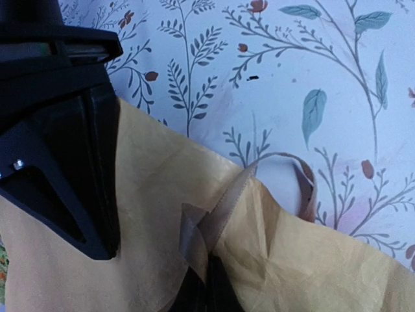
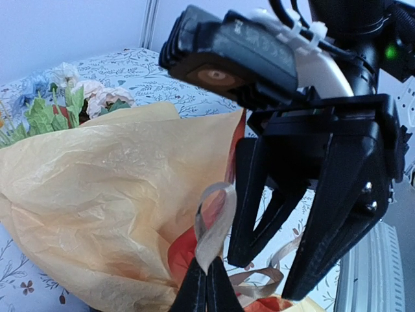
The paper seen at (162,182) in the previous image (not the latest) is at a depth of 10.8 cm.
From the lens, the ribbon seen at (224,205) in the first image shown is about 9.5 cm away.
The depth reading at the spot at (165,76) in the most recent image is 52.4 cm.
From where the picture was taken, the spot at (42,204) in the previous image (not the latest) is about 7.9 cm away.
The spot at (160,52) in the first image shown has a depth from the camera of 13.4 cm.
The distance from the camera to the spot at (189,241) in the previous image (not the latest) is 9.6 cm.
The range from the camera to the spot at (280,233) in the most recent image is 24.6 cm.
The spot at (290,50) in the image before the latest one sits 9.8 cm from the camera.
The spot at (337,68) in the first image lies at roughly 8.7 cm from the camera.
